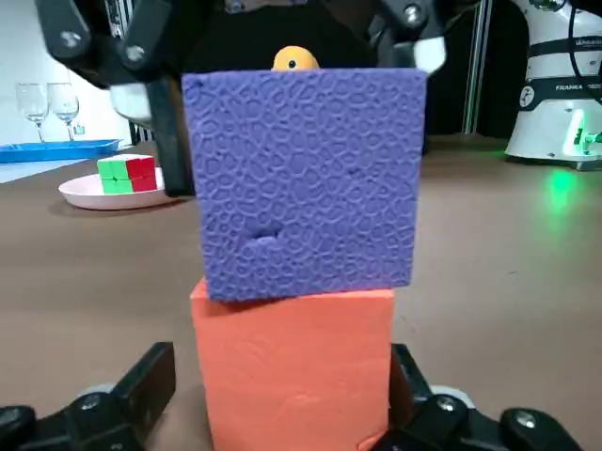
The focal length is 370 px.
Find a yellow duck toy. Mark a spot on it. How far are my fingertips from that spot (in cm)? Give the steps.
Where the fingertips would meet: pixel (283, 349), depth ≈ 15.6 cm
Yellow duck toy: pixel (292, 58), depth ≈ 78.3 cm
Forward = object depth - fingertip depth = 78.3 - 15.6 = 62.7 cm
Right of the fingertips ≈ -1.5 cm
Down from the fingertips ≈ -42.2 cm
Straight-line distance = √(forward² + right² + down²) = √(62.7² + (-1.5)² + (-42.2)²) = 75.6 cm
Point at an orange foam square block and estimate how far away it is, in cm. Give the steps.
Position in the image: (295, 366)
Edges: (201, 365), (389, 374)
Span in the image = √((389 - 201)² + (374 - 365)²) = 188 px
Real span ≈ 5.7 cm
Depth = focal length · real span / span in the image = 370 · 5.7 / 188 = 11.2 cm
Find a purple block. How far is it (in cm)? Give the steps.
Position in the image: (306, 155)
Edges: (195, 187), (418, 180)
Span in the image = √((418 - 195)² + (187 - 180)²) = 223 px
Real span ≈ 5.7 cm
Depth = focal length · real span / span in the image = 370 · 5.7 / 223 = 9.5 cm
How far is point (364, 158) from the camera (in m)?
0.09
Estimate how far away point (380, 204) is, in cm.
9.6
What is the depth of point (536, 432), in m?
0.09
